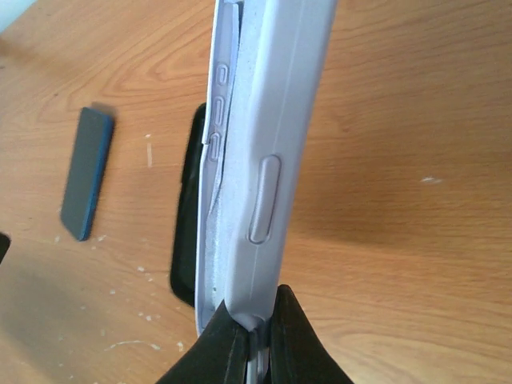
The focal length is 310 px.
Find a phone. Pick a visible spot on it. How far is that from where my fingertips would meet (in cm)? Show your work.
Where the fingertips would meet: at (260, 297), depth ≈ 9.6 cm
Phone: at (94, 130), depth ≈ 34.0 cm
Ahead = object depth - fingertip depth = 34.0 - 9.6 = 24.4 cm
Right of the fingertips ≈ -17.7 cm
Down from the fingertips ≈ -9.9 cm
Distance = √(ahead² + right² + down²) = √(24.4² + (-17.7)² + (-9.9)²) = 31.7 cm
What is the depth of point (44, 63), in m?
0.480
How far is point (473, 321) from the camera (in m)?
0.136
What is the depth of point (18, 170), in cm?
52.0
